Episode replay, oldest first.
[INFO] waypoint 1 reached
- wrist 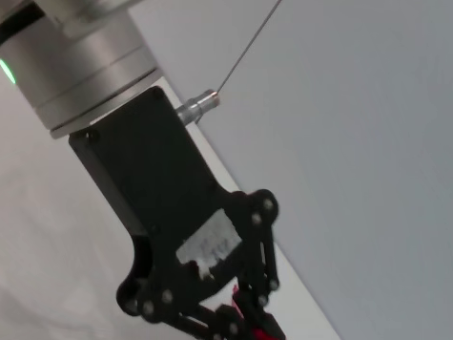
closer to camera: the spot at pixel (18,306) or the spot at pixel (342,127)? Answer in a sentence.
That's the spot at pixel (18,306).
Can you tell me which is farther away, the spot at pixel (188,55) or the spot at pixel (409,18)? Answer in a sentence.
That would be the spot at pixel (188,55).
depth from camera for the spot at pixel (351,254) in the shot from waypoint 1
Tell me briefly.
502 mm from the camera.
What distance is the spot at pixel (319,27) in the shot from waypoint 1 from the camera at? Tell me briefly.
527 mm or so.
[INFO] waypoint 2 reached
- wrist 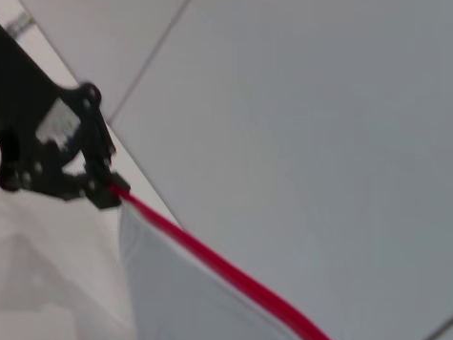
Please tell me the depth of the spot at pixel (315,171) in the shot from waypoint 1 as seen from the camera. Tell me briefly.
527 mm or so.
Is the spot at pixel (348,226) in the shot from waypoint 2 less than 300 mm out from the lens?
no
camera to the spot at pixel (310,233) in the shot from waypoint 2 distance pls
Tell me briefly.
496 mm, roughly.
